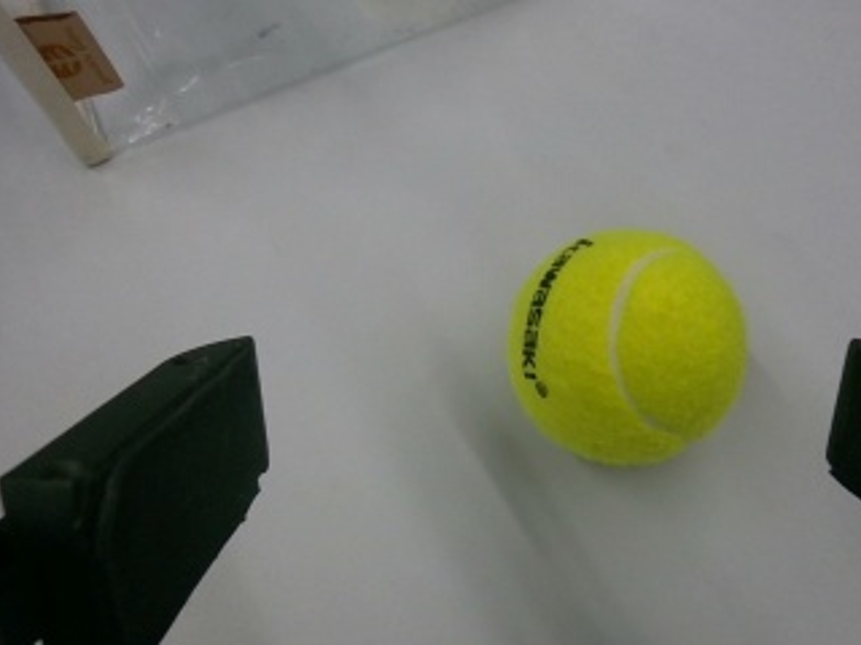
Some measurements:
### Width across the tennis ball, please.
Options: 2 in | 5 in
2 in

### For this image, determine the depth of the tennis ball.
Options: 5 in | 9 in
5 in

